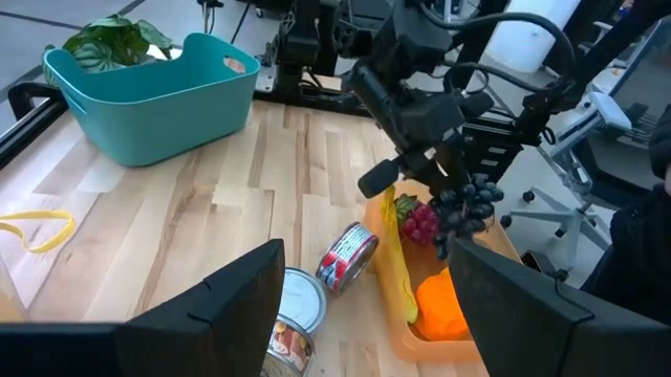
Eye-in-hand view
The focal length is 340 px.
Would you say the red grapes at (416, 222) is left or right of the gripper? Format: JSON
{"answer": "right"}
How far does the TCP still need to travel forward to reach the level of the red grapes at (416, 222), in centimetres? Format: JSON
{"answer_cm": 34.9}
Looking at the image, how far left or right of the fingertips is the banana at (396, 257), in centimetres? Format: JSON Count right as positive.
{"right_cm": 6.2}
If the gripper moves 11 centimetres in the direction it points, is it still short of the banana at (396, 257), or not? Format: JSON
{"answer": true}
